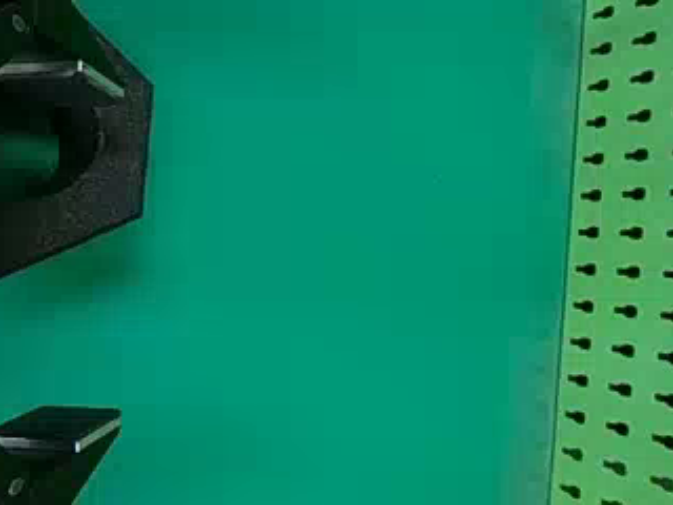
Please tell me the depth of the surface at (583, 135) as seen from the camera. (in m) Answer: Maybe 0.625 meters.
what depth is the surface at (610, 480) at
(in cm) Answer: 57.7 centimeters.
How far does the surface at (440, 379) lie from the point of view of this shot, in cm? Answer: It's 53.2 centimeters away.
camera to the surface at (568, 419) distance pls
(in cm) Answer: The depth is 61.8 centimeters.
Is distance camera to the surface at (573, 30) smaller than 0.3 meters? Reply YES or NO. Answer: NO
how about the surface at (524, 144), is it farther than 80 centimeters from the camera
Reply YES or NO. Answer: NO
